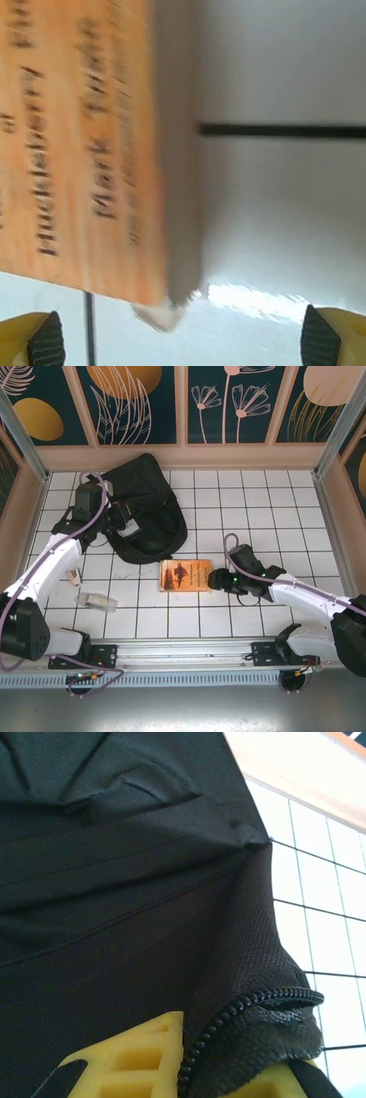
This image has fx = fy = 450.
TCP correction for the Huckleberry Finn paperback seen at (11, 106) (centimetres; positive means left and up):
[5.0, 2.9]
